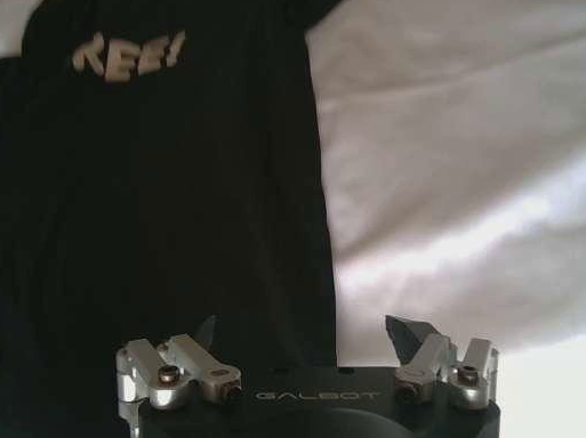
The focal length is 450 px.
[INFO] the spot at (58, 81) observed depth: 490 mm
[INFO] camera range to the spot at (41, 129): 455 mm
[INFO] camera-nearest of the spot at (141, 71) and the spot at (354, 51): the spot at (354, 51)
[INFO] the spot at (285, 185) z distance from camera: 332 mm
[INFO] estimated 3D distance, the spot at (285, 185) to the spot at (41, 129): 291 mm
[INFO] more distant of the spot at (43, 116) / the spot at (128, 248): the spot at (43, 116)
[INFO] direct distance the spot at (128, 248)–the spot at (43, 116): 220 mm
